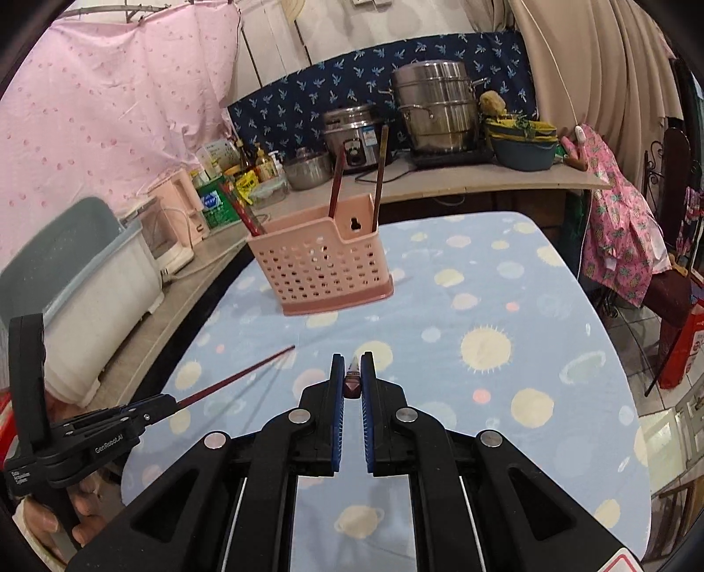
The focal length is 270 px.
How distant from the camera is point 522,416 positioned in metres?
0.210

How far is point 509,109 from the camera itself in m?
0.784

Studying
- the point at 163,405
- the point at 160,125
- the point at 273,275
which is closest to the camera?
the point at 163,405

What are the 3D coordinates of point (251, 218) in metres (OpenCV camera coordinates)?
(-0.159, -0.120, 0.389)

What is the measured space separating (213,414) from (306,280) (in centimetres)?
23.8

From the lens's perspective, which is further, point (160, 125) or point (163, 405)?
point (160, 125)

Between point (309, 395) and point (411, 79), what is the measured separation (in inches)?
35.72

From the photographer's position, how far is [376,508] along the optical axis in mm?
187

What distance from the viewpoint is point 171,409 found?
15.7 centimetres

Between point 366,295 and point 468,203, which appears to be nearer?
point 366,295

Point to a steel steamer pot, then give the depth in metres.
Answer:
[434, 106], 0.656 metres

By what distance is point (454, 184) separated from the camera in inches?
25.51

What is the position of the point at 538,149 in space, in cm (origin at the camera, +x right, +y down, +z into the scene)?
(53.0, -42.0, 56.6)

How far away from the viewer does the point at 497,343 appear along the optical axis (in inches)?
11.27

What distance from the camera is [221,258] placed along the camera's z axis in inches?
23.03

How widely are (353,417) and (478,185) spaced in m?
0.623

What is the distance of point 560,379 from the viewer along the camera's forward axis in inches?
8.65

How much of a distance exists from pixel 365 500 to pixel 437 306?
0.858ft

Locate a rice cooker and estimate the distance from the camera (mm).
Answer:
[352,137], 852 mm
